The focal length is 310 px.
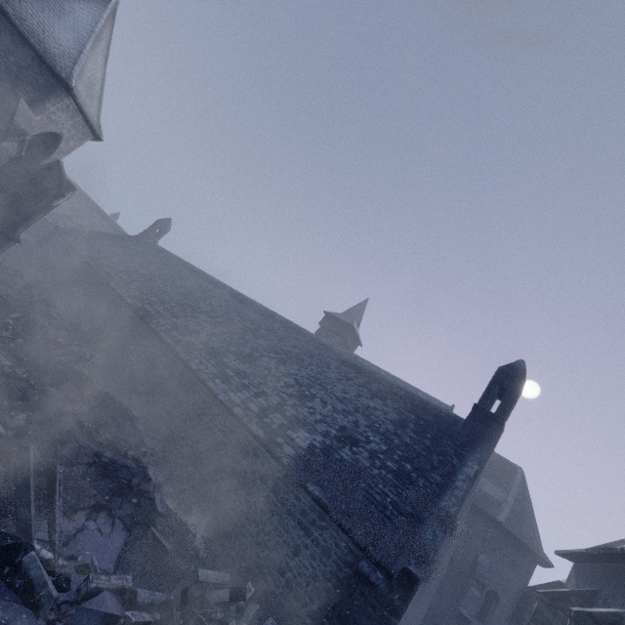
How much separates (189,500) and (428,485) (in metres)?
7.72

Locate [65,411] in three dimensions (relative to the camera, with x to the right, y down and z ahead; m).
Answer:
(-6.57, 2.64, 8.32)

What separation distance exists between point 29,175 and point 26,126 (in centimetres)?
257

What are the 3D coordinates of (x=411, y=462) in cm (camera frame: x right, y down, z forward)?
(359, 543, 1132)

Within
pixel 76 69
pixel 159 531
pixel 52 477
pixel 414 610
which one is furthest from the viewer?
pixel 414 610

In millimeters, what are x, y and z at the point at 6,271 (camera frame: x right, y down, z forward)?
(-16058, -2126, 16391)

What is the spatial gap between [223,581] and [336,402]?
7.80 metres

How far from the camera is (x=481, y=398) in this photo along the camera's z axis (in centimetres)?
1446

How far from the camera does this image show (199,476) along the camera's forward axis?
36.1ft

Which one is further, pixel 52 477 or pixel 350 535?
pixel 350 535

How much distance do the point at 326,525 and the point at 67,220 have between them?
51112 millimetres

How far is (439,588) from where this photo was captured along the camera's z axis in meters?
18.4

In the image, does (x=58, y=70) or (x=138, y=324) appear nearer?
(x=58, y=70)

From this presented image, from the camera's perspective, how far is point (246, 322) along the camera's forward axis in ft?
68.6

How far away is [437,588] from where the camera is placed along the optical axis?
18.2m

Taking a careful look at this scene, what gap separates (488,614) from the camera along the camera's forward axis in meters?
17.9

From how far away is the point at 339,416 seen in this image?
42.7ft

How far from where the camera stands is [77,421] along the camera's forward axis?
8203 mm

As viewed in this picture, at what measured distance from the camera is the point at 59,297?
818 inches

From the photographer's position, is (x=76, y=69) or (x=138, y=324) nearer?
(x=76, y=69)

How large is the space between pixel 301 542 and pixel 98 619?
5457 millimetres

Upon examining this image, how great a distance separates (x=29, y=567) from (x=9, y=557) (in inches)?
13.1

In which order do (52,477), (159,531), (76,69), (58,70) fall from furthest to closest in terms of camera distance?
1. (76,69)
2. (58,70)
3. (159,531)
4. (52,477)
